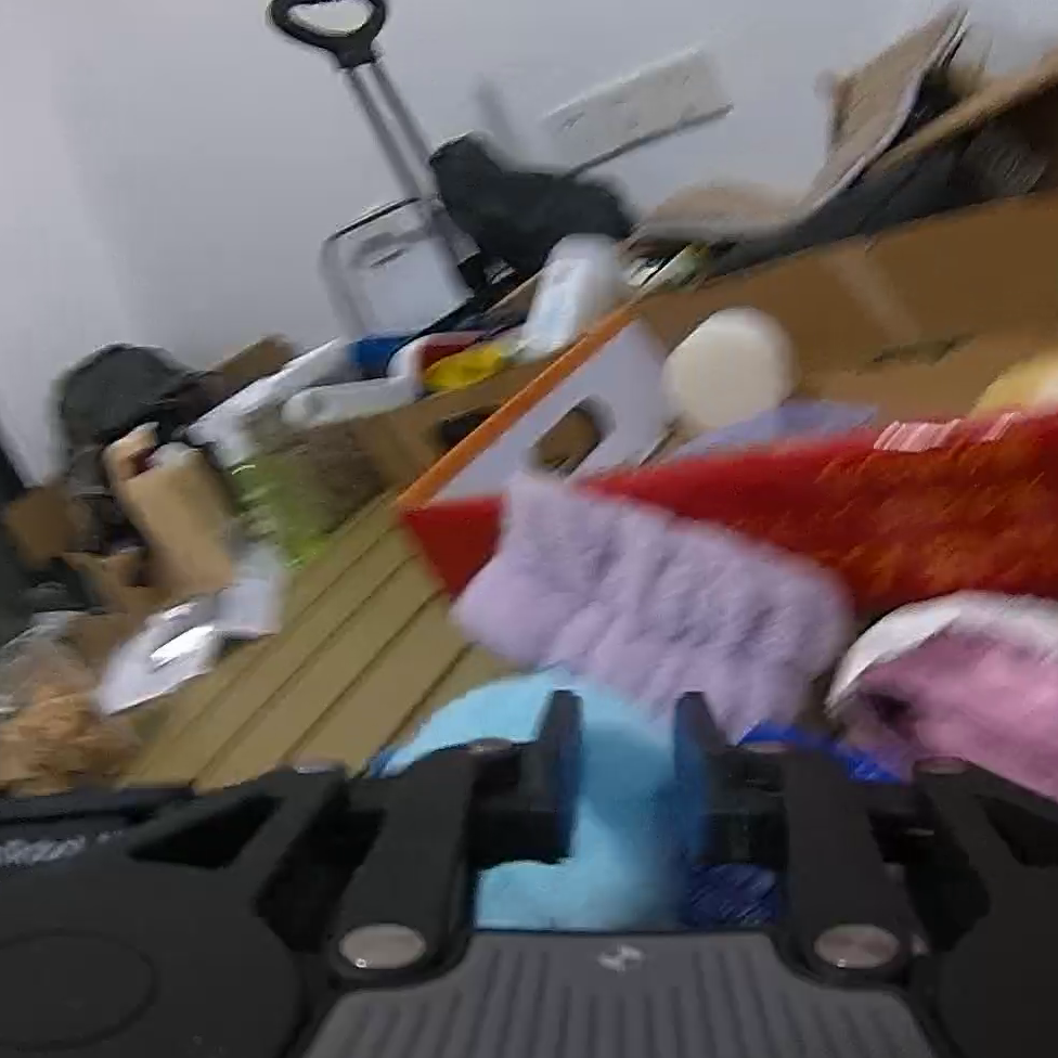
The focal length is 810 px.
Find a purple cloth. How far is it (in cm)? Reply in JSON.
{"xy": [655, 606], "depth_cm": 20.8}
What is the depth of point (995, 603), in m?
0.211
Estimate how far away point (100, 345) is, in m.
1.610
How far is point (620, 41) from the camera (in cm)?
90.5
